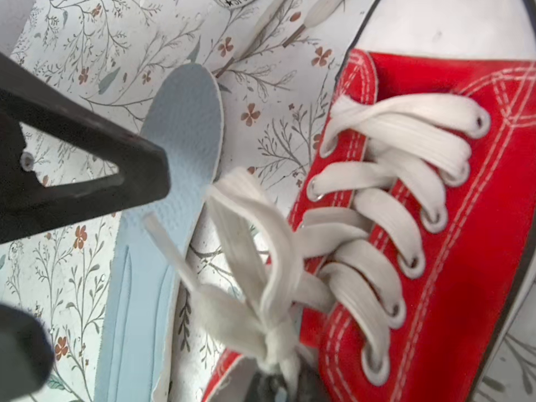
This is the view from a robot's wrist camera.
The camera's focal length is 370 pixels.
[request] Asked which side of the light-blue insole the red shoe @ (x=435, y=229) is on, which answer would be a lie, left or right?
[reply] left
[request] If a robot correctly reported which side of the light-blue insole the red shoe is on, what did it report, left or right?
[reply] right
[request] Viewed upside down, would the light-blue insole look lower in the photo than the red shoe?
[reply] yes
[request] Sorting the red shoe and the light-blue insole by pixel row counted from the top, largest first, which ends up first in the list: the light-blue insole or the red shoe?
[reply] the red shoe
